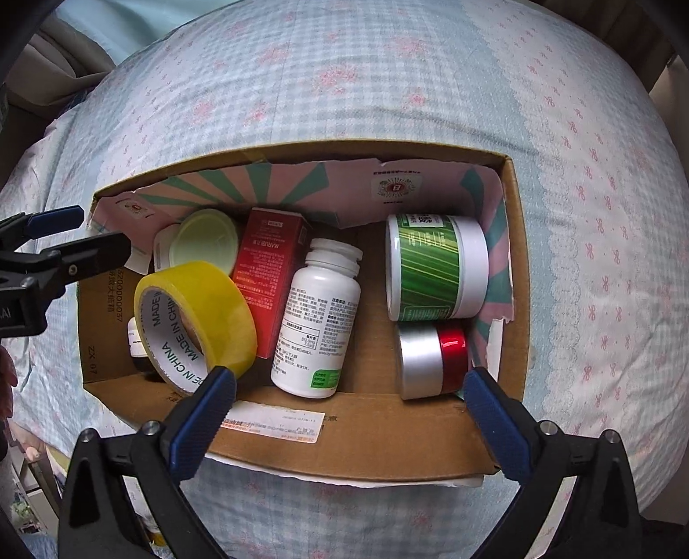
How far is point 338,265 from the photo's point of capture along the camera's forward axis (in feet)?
0.572

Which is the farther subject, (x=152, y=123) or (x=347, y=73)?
(x=152, y=123)

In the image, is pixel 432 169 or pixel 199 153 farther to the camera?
pixel 199 153

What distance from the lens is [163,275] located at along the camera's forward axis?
137 millimetres

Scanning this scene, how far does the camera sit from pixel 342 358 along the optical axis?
177 mm

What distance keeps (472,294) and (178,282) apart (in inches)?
6.56

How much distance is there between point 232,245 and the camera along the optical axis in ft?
0.602

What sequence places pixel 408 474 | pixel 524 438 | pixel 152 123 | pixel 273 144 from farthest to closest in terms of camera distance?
pixel 152 123
pixel 273 144
pixel 408 474
pixel 524 438

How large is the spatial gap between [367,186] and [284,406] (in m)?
0.150

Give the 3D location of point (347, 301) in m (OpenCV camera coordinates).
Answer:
(0.002, 0.014, 0.171)

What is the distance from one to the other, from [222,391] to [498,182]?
0.531 feet

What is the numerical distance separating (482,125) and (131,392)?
388mm

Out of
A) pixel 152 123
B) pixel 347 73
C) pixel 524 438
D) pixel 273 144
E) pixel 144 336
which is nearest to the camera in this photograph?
pixel 524 438

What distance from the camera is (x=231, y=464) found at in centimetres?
10.9

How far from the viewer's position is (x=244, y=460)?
109 mm

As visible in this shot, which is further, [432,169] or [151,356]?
[151,356]

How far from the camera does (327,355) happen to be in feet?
0.543

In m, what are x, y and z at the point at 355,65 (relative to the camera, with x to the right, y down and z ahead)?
(0.011, -0.236, 0.226)

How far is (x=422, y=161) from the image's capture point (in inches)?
4.90

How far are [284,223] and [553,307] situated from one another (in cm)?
23.3

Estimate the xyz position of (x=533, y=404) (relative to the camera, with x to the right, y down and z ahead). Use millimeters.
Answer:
(169, 109, 177)

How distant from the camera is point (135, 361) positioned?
174mm

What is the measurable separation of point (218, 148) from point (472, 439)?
0.330 meters
